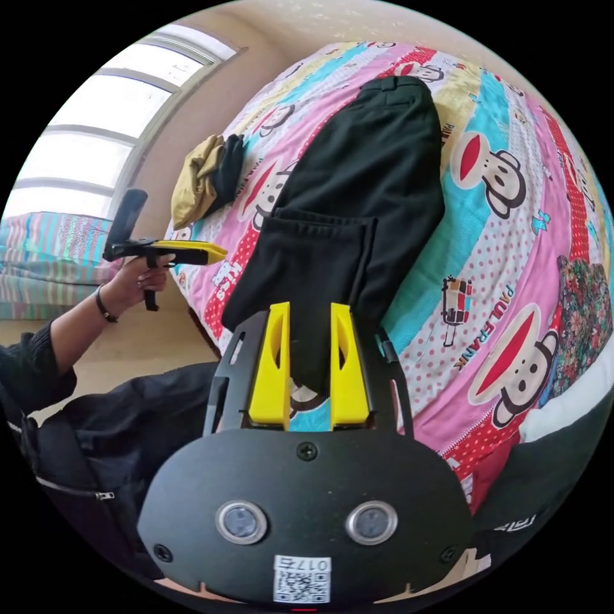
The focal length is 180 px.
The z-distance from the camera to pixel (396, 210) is 0.215 meters.
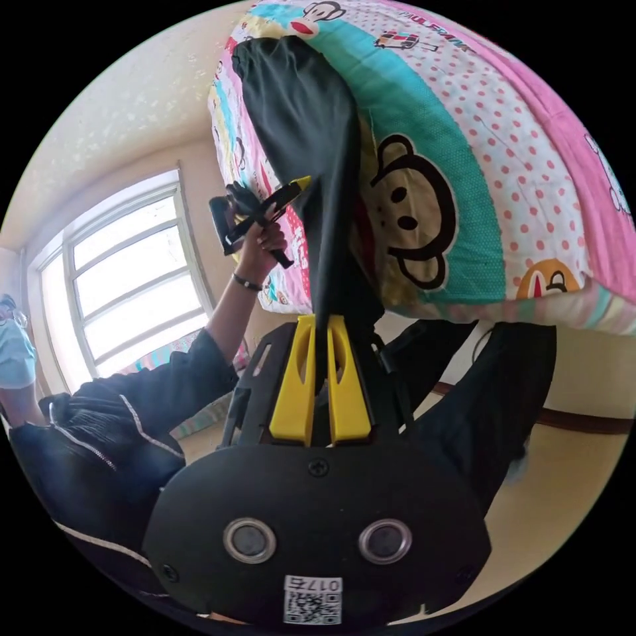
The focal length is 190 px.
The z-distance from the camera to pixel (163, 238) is 1.277 meters.
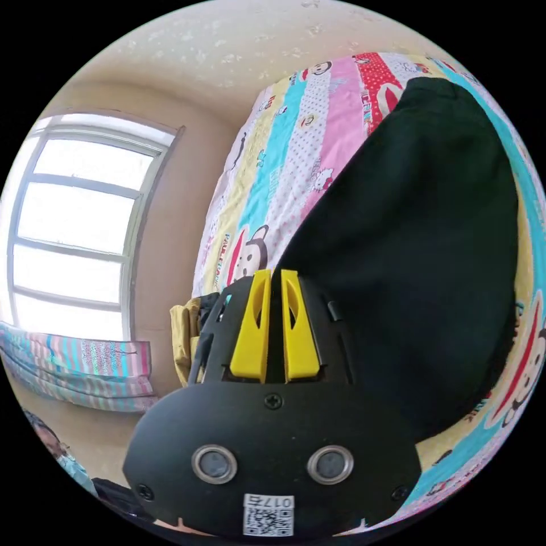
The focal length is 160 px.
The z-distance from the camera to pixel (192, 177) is 0.907 meters.
